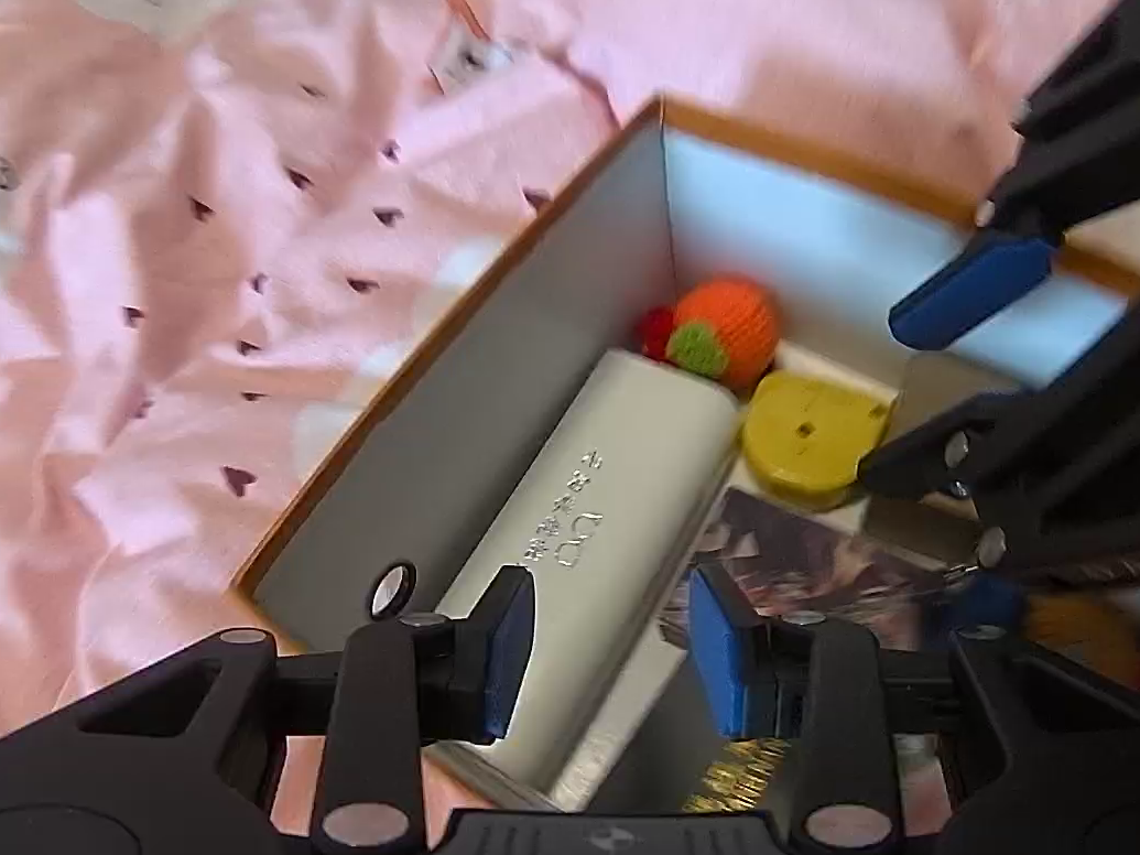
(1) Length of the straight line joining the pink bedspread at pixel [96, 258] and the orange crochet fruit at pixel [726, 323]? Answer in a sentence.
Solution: That's roughly 0.316m.
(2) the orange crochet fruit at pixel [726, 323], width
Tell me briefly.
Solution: Probably around 0.042m.
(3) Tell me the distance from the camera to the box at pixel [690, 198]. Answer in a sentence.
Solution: It's 0.305m away.
